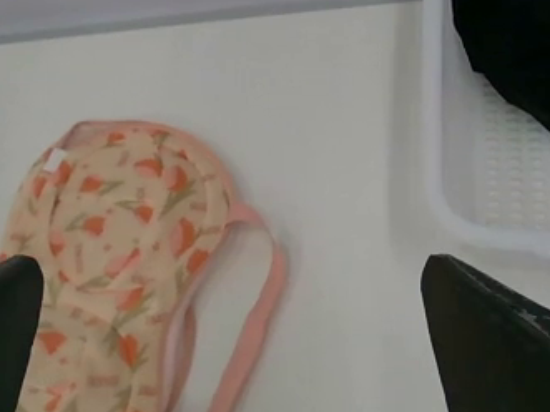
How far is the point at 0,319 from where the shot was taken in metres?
0.122

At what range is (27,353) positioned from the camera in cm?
13.8

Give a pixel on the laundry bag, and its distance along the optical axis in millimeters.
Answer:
(105, 308), 494 millimeters

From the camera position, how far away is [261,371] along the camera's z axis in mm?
458

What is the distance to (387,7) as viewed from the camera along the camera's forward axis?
0.621 meters

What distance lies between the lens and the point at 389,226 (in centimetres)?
50.0

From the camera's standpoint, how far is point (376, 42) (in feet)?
1.968

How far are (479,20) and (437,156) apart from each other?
0.177m

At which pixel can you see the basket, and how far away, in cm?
(437, 58), 44.3 cm

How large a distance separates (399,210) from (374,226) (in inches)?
0.94

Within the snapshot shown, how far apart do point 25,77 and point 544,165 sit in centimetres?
49.8

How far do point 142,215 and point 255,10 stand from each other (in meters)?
0.275

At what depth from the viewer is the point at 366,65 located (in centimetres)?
58.8

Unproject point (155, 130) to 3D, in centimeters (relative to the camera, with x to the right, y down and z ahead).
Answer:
(-10.6, -6.7, 57.0)

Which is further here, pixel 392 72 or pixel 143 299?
pixel 392 72

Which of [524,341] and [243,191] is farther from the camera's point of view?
[243,191]

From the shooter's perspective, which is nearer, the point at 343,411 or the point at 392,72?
the point at 343,411

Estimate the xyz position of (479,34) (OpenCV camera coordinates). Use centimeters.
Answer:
(16.2, -13.7, 51.8)

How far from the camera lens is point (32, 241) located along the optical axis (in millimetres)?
536
